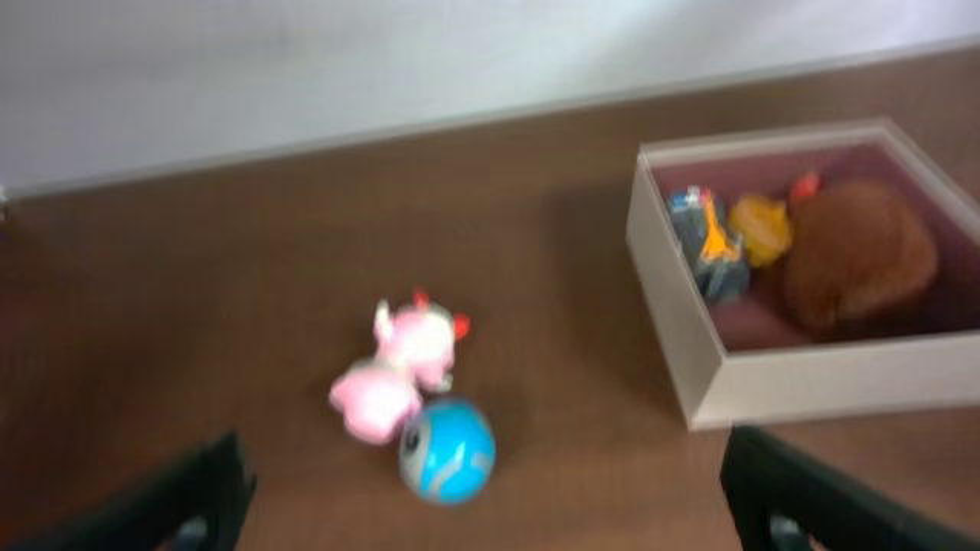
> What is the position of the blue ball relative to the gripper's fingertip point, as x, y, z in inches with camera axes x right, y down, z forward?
(-0.9, 2.6, 7.5)
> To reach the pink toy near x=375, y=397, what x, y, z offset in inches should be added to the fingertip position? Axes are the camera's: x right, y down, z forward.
(-2.9, 1.7, 8.9)
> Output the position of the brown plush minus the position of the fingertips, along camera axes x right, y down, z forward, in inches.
(9.8, -1.8, 9.2)
